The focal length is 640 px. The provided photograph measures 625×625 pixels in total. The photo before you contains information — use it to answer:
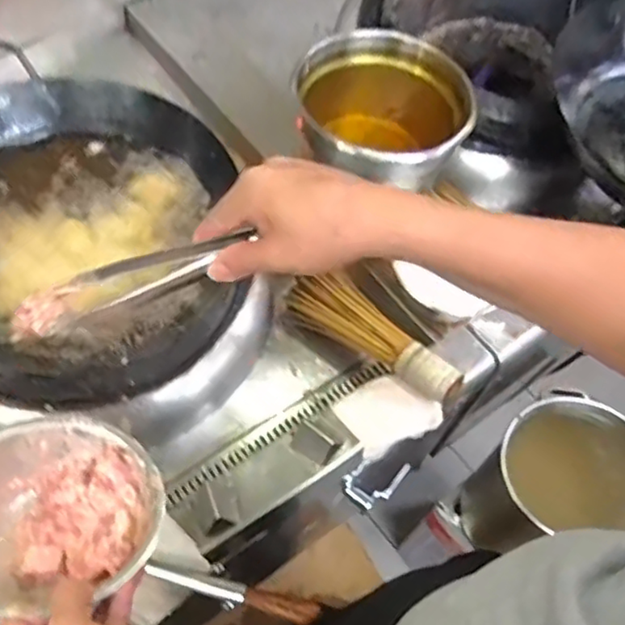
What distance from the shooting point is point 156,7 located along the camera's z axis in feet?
4.007

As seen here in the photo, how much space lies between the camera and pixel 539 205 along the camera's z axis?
1105mm

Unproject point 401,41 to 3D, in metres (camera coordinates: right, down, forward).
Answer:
(0.115, -0.345, 0.936)

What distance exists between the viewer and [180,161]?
2.945 ft

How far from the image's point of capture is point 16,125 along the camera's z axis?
87.3cm

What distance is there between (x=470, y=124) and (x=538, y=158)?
231 millimetres

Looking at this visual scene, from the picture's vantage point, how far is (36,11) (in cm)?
123.4

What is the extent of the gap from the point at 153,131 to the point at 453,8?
2.267 feet

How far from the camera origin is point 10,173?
0.857 m

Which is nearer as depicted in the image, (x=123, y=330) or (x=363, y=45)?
(x=123, y=330)

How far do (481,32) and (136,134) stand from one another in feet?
2.369

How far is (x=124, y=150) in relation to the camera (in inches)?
35.66

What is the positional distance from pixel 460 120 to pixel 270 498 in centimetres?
55.2

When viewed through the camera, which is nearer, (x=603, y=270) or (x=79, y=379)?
(x=603, y=270)

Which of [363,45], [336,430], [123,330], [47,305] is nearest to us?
[47,305]

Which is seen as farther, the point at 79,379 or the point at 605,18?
the point at 605,18

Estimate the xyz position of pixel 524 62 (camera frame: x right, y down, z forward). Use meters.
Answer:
(0.397, -0.454, 1.342)

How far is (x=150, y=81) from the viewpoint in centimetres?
122.6

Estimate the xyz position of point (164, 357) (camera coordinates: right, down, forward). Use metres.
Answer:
(-0.186, 0.060, 0.789)

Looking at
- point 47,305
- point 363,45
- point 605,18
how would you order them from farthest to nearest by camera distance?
point 605,18 > point 363,45 > point 47,305

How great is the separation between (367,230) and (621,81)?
33.71 inches

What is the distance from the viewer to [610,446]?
1.039 m

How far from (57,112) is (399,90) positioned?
1.496ft
